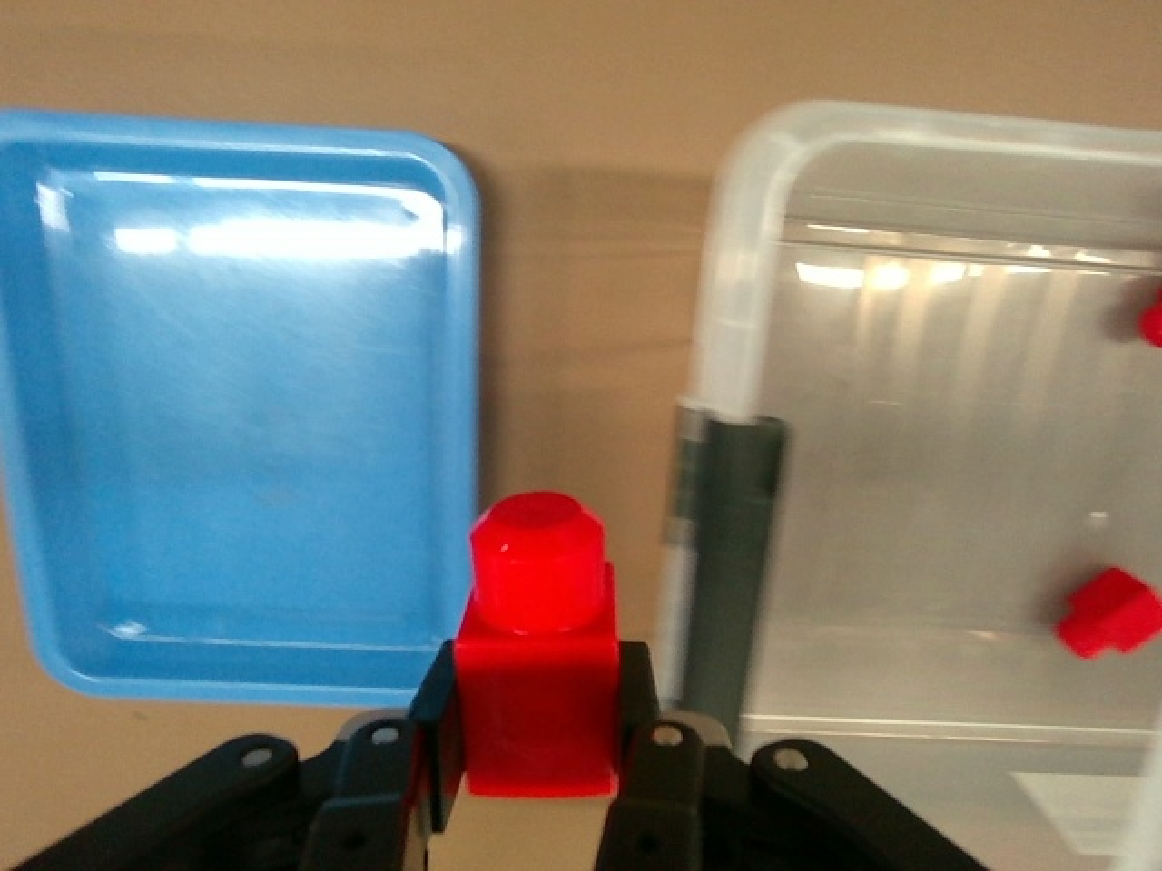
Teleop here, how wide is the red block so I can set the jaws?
32 mm
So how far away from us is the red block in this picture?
133 mm
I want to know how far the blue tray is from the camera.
408 mm
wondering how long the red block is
61 mm
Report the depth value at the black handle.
255 mm
